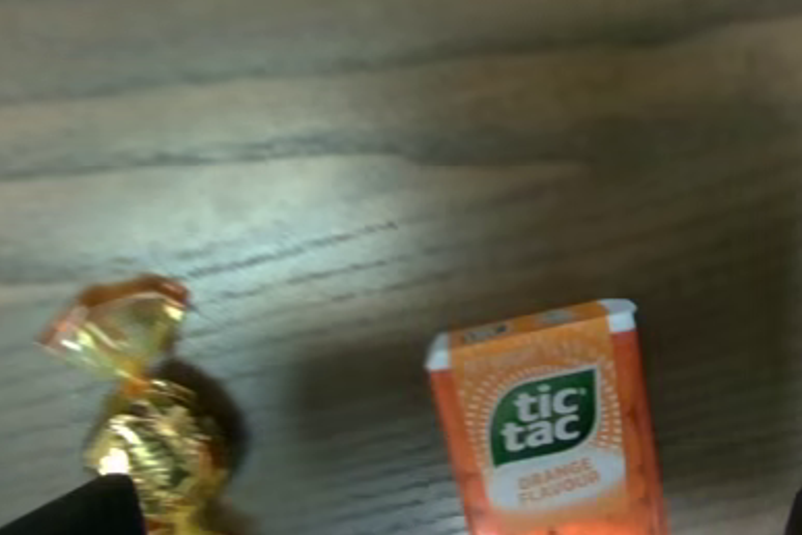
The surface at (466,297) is 0.000 m above the table.
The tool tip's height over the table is 0.042 m.
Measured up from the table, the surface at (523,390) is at 0.018 m.
